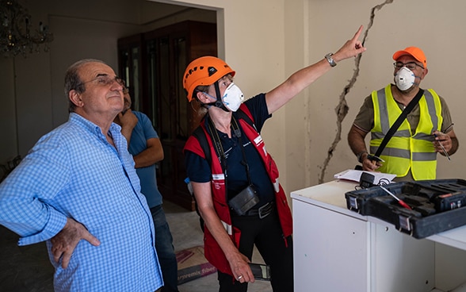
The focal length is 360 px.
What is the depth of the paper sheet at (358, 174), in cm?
149.1
